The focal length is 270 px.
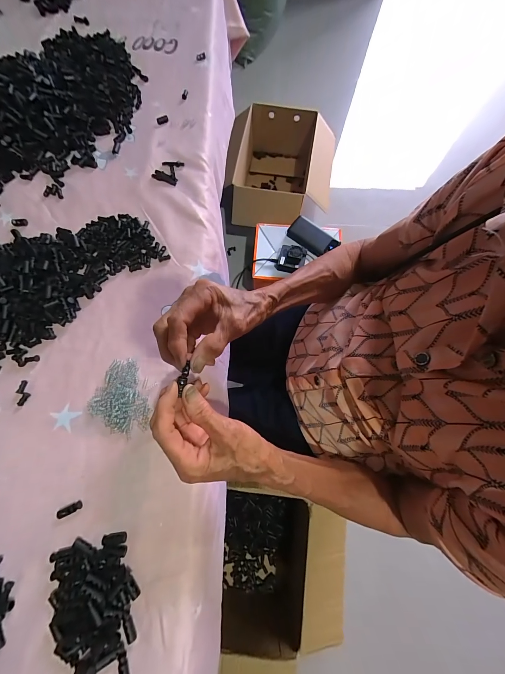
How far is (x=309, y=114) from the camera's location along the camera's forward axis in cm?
100.3

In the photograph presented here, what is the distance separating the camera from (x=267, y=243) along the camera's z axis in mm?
857

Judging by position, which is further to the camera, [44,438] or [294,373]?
[294,373]

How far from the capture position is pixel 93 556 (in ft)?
0.958

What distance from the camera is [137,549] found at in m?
0.299

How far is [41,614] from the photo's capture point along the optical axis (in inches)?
11.10

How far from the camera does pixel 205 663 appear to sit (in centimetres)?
29.2

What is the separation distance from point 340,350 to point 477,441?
16.9cm

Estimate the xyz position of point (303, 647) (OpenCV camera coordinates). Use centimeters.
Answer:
(10.4, 63.9, 56.3)

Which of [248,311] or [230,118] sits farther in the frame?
[230,118]

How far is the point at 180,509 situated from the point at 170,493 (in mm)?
21

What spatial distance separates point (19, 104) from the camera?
0.419 meters

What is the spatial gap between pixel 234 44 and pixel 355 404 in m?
1.088

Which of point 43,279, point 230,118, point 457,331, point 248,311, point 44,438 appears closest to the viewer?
point 457,331

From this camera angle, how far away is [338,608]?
605 mm

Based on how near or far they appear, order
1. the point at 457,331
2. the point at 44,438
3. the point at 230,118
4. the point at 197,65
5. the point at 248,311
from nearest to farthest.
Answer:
1. the point at 457,331
2. the point at 248,311
3. the point at 44,438
4. the point at 197,65
5. the point at 230,118

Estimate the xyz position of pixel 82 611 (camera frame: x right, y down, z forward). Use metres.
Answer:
(-0.169, 0.274, 0.273)

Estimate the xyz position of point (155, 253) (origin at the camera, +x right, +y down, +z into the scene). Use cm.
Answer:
(-13.9, -12.0, 39.2)

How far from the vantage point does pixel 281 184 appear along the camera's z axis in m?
1.122

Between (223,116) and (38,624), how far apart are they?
2.621 feet

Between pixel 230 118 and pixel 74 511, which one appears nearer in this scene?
pixel 74 511

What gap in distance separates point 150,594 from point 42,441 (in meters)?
0.211

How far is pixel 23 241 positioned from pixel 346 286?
469 millimetres
